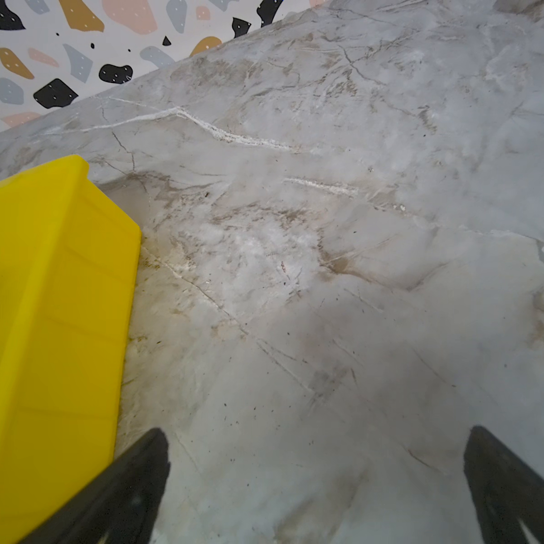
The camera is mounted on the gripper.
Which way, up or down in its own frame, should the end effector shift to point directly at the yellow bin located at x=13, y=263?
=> Down
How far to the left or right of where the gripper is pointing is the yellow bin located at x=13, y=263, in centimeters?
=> Left 27.0cm
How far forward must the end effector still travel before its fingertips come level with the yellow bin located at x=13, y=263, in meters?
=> Approximately 0.189m
